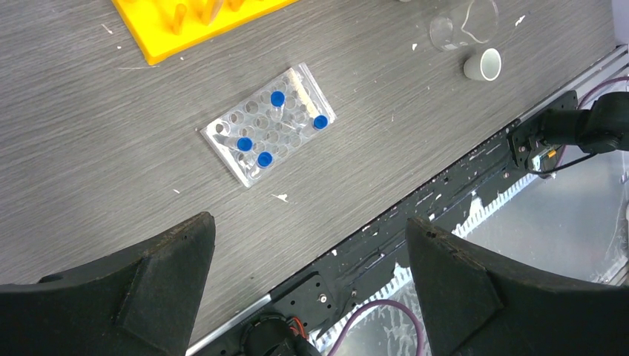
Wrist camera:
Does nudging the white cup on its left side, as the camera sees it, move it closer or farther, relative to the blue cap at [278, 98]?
Farther.

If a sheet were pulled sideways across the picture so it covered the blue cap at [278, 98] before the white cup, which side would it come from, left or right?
Left.

